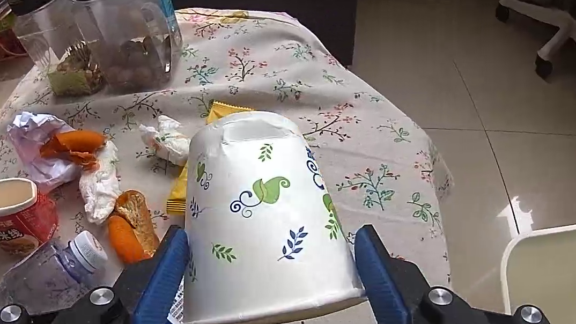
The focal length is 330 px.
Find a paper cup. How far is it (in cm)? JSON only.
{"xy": [271, 253], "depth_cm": 10.1}
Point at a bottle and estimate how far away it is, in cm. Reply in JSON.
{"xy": [57, 275], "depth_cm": 20.4}
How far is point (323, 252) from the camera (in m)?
0.103
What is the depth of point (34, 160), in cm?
27.7
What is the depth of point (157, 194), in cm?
29.1
